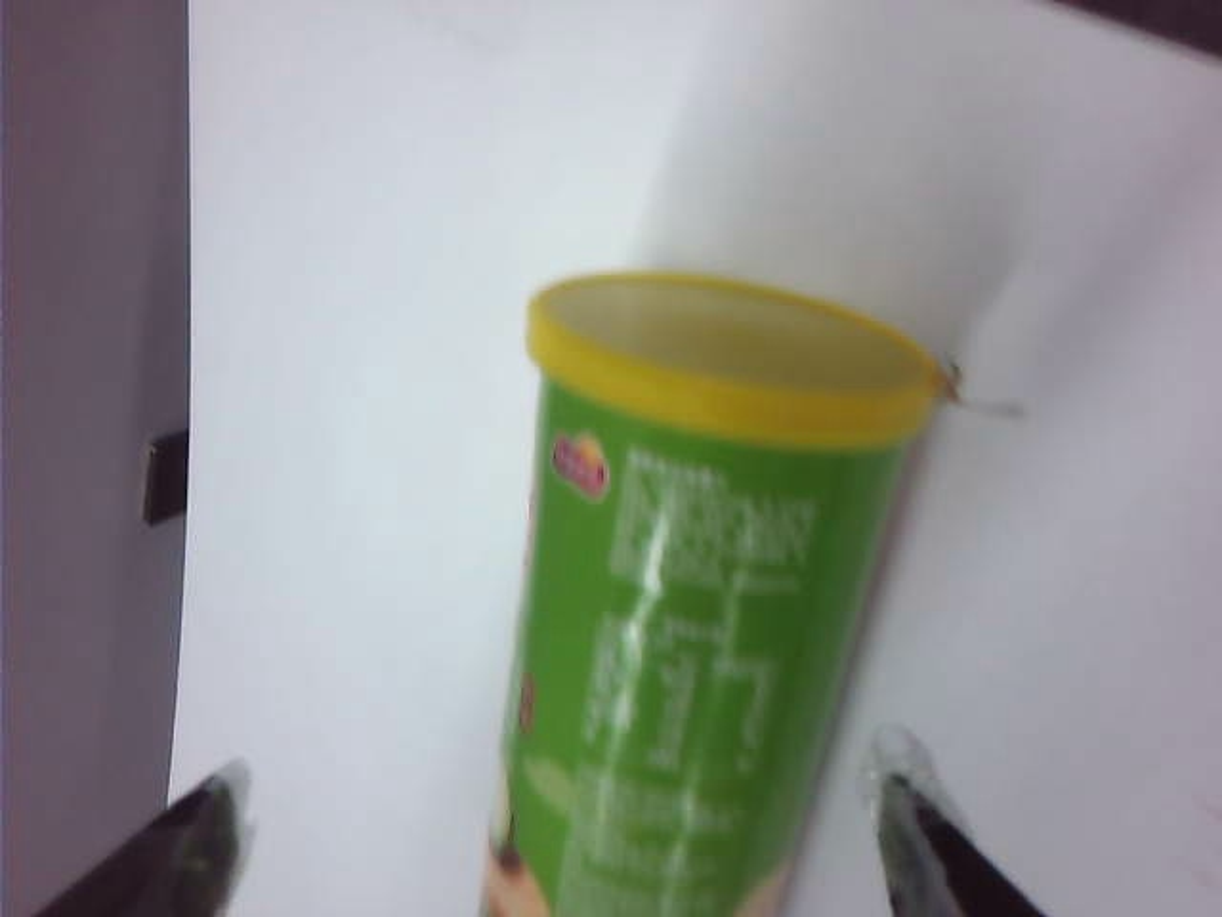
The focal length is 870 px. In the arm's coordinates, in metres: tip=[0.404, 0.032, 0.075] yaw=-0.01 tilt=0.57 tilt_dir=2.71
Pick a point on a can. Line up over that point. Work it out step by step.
Can: at (728, 421)
Going straight down, the gripper lands at: (720, 615)
Error right in the image ≈ 0.001 m
Error up in the image ≈ 0.032 m
Image right, in the arm's axes = (cos(yaw), sin(yaw)) = (cos(-0.01), sin(-0.01)) = (1.000, -0.010)
Image up, in the arm's axes = (-sin(yaw), cos(yaw)) = (0.010, 1.000)
Move = error right · image right + error up · image up = 0.001 · (1.000, -0.010) + 0.032 · (0.010, 1.000) = (0.001, 0.032) m
New position = tip + move = (0.404, 0.032) + (0.001, 0.032) = (0.405, 0.064) m
Distance to move = √(0.001² + 0.032²) = 0.032 m
Lined up to begin with (within 0.02 m)? 0.032 ≥ 0.02, so no
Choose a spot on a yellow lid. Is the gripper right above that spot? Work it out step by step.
Yellow lid: at (707, 354)
Going straight down, the gripper lands at: (720, 615)
Error right in the image ≈ -0.008 m
Error up in the image ≈ 0.038 m
Image right, in the arm's axes = (cos(yaw), sin(yaw)) = (cos(-0.01), sin(-0.01)) = (1.000, -0.010)
Image up, in the arm's axes = (-sin(yaw), cos(yaw)) = (0.010, 1.000)
Move = error right · image right + error up · image up = -0.008 · (1.000, -0.010) + 0.038 · (0.010, 1.000) = (-0.008, 0.038) m
New position = tip + move = (0.404, 0.032) + (-0.008, 0.038) = (0.396, 0.070) m
Distance to move = √((-0.008)² + 0.038²) = 0.039 m
Lined up (within 0.02 m)? 0.039 ≥ 0.02, so no
